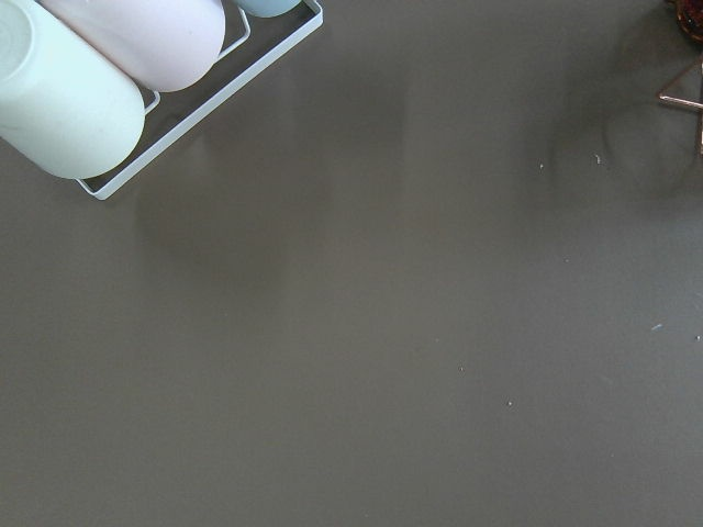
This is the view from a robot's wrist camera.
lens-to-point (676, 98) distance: 414 mm
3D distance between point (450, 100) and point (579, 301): 185 mm
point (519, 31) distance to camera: 418 mm
